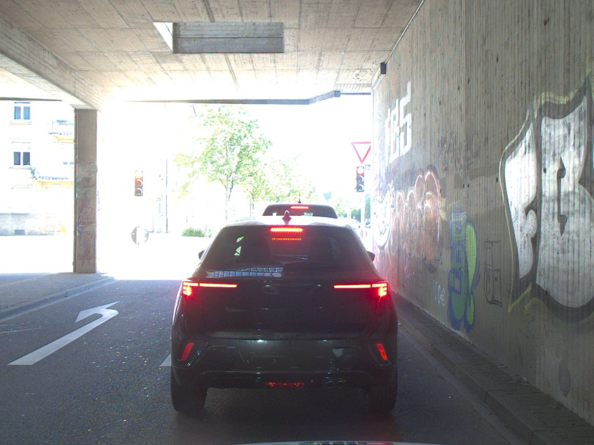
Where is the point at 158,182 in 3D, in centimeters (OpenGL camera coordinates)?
(-1350, 374, -5905)

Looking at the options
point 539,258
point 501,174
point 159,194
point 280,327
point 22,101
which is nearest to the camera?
point 280,327

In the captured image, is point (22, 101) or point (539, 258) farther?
point (22, 101)

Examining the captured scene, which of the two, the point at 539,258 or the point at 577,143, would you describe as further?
the point at 539,258

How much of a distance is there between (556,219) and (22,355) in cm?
569

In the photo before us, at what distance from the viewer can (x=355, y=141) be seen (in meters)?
19.7

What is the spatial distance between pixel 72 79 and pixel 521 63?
1083 centimetres

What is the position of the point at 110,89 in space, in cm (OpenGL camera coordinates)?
(-492, 334, -1592)

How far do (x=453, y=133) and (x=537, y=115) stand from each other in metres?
2.75

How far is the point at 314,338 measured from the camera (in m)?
4.24

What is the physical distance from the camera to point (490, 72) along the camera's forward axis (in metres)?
6.59

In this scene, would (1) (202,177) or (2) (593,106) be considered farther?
(1) (202,177)

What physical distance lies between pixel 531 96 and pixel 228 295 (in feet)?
11.0

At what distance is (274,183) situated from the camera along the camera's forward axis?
220ft

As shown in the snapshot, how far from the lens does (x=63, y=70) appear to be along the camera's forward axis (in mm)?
13104

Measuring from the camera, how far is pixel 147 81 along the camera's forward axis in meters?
15.0

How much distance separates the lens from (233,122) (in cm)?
5399

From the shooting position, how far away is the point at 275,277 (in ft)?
14.1

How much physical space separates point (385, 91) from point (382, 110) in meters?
0.68

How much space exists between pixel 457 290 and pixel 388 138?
6159 mm

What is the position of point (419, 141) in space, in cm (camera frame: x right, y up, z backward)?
(210, 132, -1022)

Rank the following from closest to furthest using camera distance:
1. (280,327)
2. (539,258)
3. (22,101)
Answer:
(280,327) < (539,258) < (22,101)

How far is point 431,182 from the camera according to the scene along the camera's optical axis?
30.3 ft
